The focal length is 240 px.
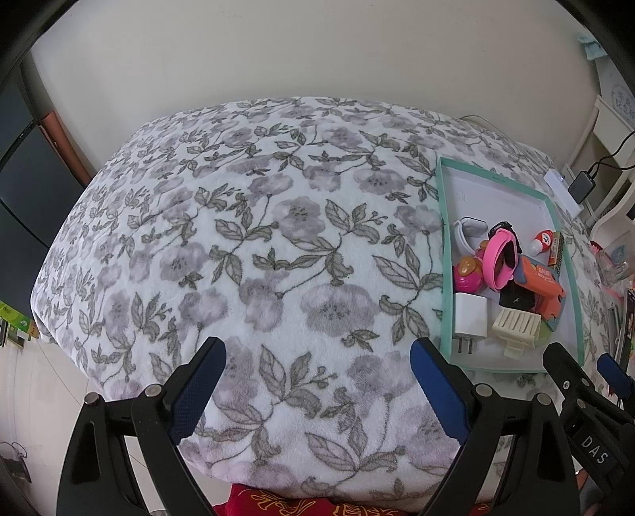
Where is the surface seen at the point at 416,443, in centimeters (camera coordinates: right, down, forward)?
(9.5, 16.3, 17.6)

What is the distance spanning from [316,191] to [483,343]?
287 mm

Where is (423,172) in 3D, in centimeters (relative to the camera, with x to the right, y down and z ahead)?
(16.7, -15.7, 33.3)

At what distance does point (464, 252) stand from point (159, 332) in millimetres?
378

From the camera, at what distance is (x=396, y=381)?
8.21 inches

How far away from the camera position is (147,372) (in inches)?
8.78

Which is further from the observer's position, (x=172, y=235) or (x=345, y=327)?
(x=172, y=235)

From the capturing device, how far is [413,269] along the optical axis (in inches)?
10.30

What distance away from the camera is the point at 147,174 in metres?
0.41

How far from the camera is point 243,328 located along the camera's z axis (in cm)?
24.4

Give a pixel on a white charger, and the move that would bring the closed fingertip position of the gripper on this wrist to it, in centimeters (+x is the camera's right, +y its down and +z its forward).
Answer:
(470, 316), offset (15.1, 0.8, 7.2)

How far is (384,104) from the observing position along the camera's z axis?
44.7 centimetres

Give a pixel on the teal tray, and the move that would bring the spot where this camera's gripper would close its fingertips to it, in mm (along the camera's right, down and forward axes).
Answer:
(443, 254), offset (148, -56, 125)

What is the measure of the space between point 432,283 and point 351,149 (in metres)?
0.26

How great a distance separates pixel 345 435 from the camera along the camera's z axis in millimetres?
189

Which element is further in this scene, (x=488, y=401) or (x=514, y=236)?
(x=514, y=236)

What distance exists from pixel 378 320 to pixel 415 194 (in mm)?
192

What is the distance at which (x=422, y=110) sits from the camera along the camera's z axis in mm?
431

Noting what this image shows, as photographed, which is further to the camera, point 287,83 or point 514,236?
point 287,83
